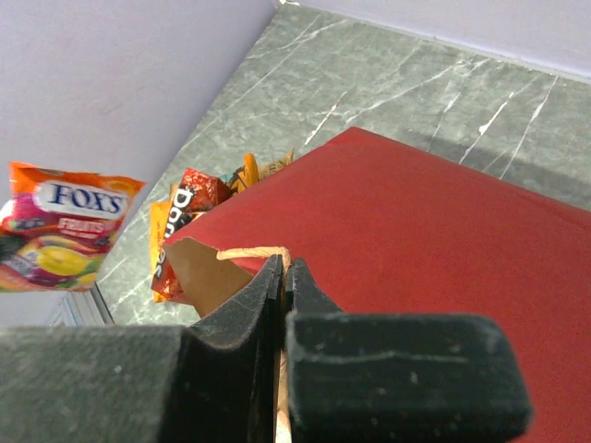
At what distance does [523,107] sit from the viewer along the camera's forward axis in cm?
42.6

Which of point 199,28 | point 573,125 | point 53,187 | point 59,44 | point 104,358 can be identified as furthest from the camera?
point 199,28

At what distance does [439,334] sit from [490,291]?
0.20 metres

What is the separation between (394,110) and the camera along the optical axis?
1.697 ft

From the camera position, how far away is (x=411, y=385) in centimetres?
3.1

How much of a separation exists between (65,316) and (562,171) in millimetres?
925

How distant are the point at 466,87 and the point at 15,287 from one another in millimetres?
575

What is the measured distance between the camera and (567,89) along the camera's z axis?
0.41 meters

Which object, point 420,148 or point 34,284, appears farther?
point 420,148

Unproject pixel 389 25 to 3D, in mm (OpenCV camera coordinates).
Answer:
(138, -307, 571)

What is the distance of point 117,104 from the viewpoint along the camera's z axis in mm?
666

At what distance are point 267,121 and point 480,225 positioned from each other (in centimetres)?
47.6

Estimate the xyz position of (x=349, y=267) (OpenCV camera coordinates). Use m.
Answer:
(0.028, 0.029, 0.215)

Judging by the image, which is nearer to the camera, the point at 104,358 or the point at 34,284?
the point at 104,358

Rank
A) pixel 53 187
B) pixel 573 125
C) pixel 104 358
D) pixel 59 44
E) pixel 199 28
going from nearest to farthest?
pixel 104 358 < pixel 53 187 < pixel 573 125 < pixel 59 44 < pixel 199 28

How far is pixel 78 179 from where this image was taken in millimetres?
379

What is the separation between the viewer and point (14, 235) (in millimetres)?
352

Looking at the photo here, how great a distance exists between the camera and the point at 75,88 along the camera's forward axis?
611mm

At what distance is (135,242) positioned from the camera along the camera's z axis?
0.74 metres

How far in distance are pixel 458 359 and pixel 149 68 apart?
76.2cm

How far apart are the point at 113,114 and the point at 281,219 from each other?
1.884ft

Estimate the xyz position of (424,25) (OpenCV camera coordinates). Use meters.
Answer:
(0.176, -0.280, 0.520)

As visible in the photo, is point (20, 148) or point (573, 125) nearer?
point (573, 125)
